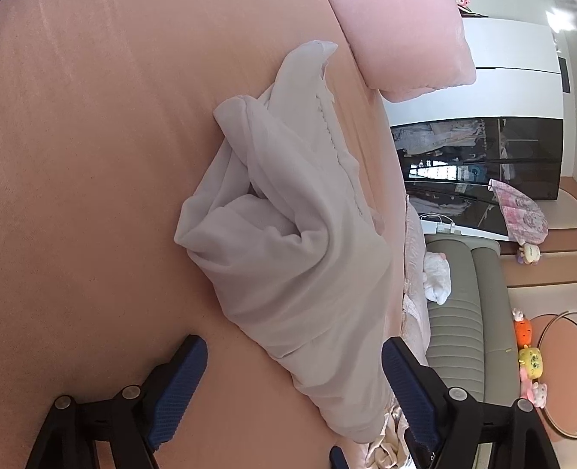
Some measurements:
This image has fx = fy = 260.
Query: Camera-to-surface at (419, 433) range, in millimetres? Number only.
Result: 58
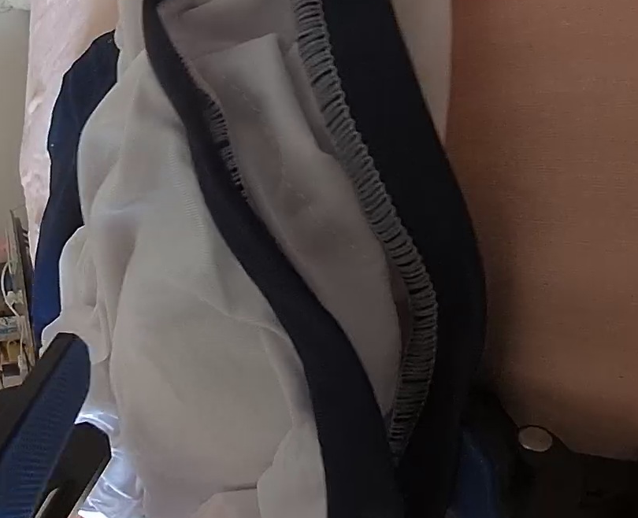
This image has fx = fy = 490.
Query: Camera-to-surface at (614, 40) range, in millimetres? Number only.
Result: 66
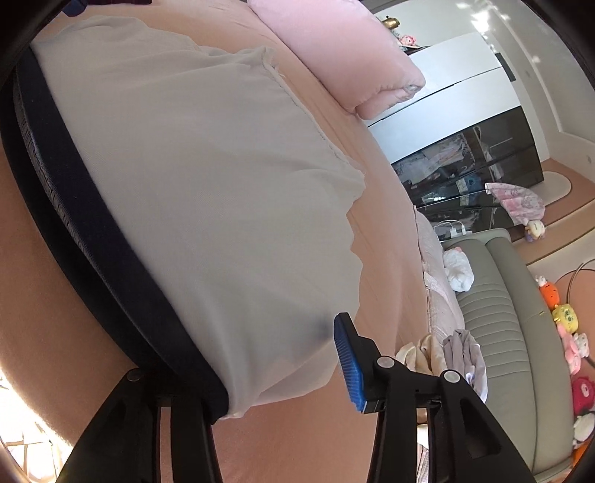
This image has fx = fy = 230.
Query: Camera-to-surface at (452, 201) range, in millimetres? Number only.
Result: 1795
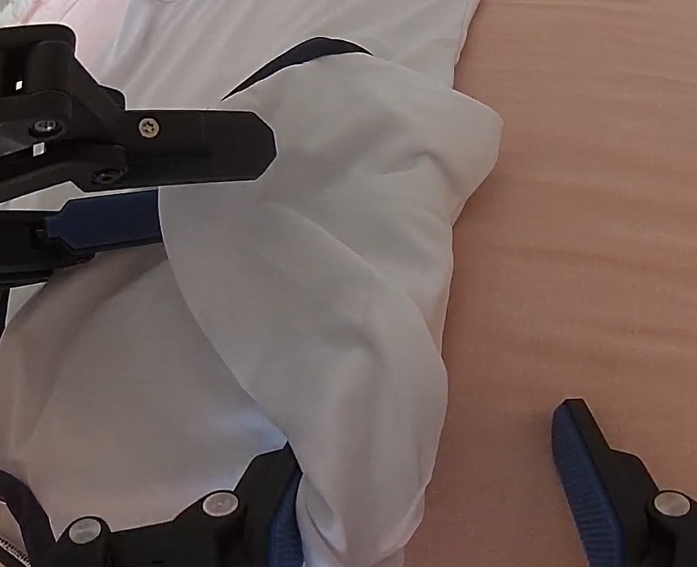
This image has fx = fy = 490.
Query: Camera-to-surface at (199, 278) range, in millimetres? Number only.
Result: 132
